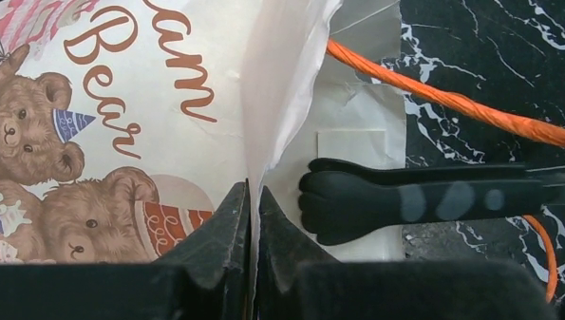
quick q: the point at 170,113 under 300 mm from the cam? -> Yep.
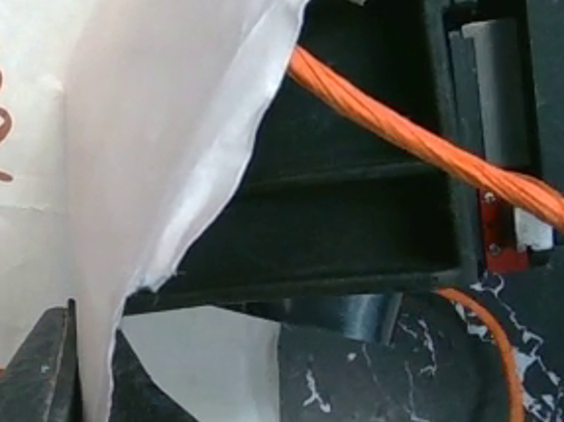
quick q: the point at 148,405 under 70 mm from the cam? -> Nope.
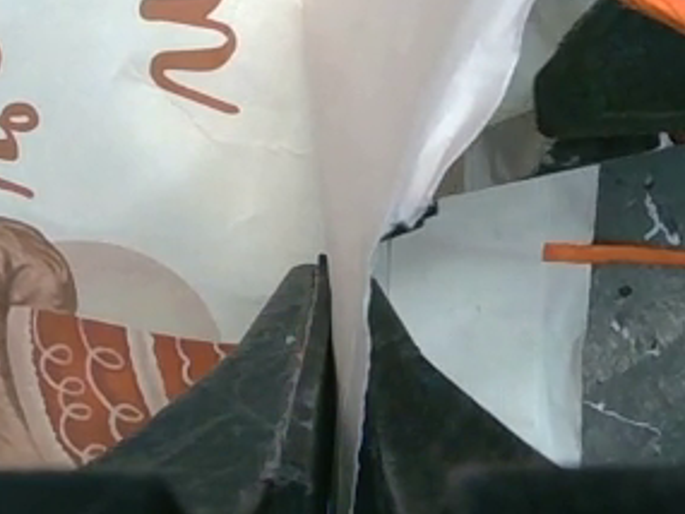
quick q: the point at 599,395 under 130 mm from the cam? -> Nope.
